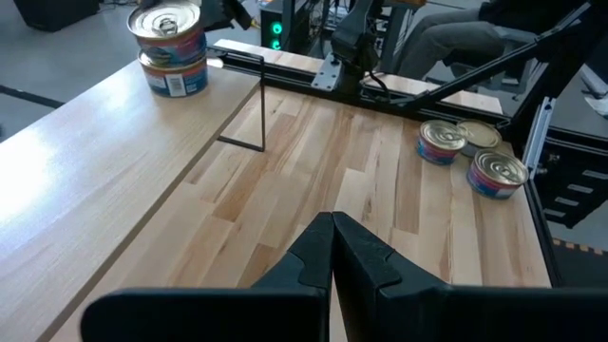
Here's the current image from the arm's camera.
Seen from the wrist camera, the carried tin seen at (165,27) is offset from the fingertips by 17.2 centimeters to the left.
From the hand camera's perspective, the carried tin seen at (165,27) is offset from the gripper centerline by 9.4 centimeters up.
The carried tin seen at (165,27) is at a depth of 35.0 centimeters.
